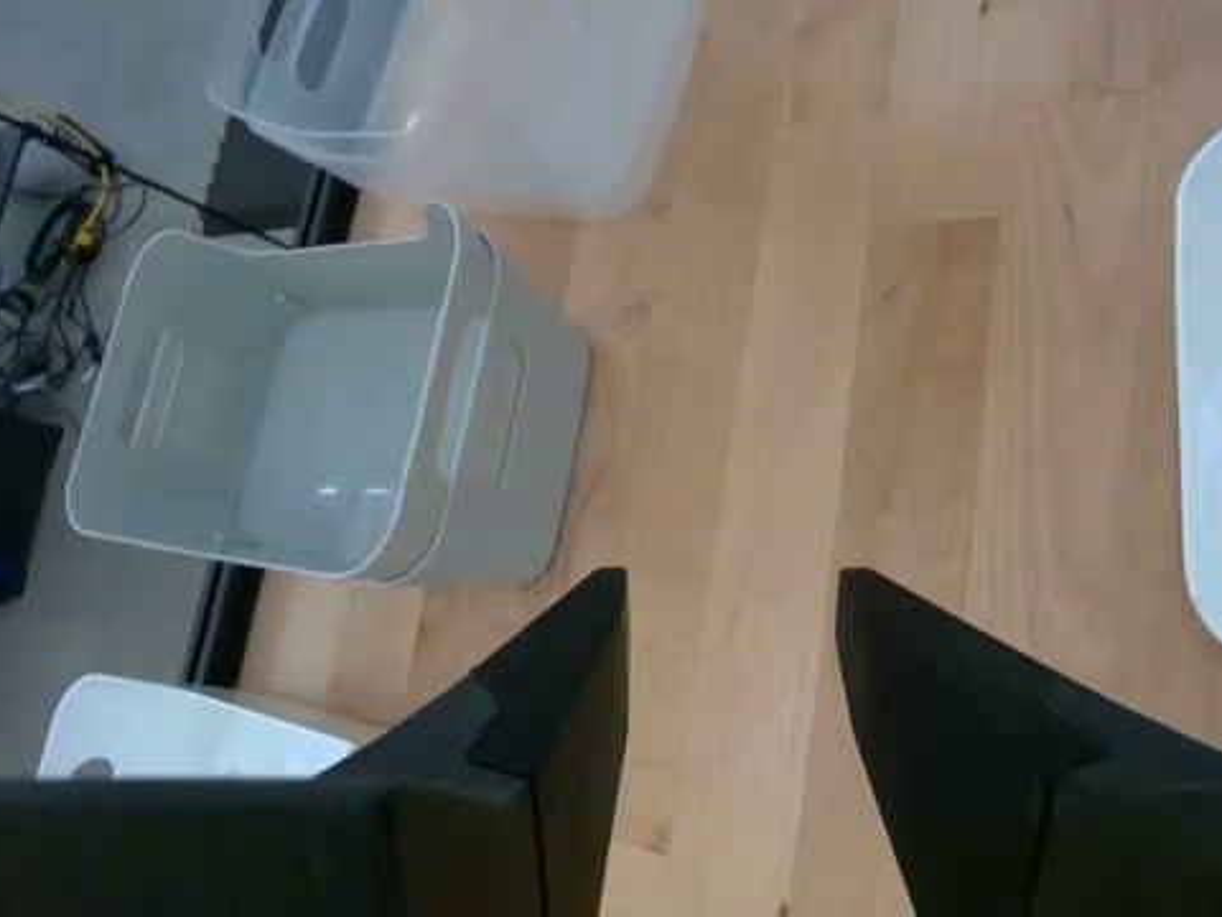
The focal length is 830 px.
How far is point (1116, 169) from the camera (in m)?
0.287
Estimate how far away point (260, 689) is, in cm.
41.6
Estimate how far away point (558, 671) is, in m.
0.075
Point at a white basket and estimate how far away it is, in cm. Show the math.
Location: (332, 436)
Endpoints: (110, 350), (578, 421)
Size in the image = √((578 - 110)² + (421 - 350)²) = 473 px
Physical size ≈ 21.3 cm
Distance = focal length · physical size / size in the image = 830 · 21.3 / 473 = 37.4 cm
